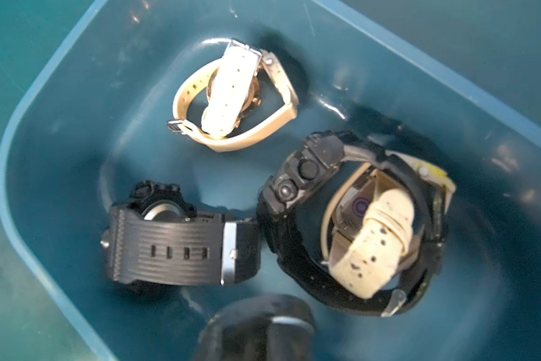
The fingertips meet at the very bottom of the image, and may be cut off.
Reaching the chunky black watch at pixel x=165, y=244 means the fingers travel 0.03m to the left, 0.01m up and 0.04m forward.
